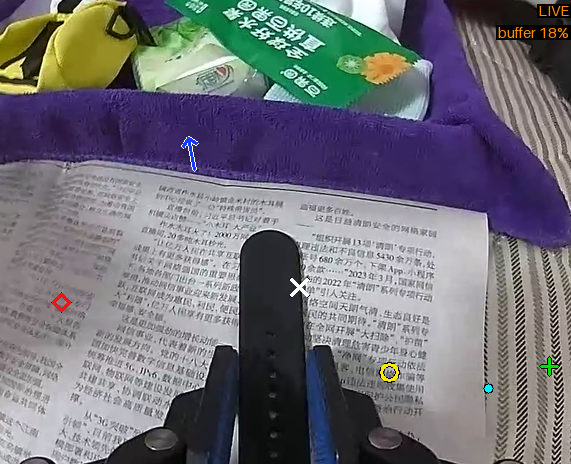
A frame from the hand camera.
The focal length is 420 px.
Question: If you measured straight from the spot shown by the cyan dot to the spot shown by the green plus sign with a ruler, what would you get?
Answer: Around 29 mm.

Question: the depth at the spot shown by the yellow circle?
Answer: Around 118 mm.

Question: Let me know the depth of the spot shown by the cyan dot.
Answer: Around 117 mm.

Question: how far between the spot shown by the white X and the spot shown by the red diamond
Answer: Around 85 mm.

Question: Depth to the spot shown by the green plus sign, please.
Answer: Around 121 mm.

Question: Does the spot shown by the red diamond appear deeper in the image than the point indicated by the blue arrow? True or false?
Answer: False.

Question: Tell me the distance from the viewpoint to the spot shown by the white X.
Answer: Around 132 mm.

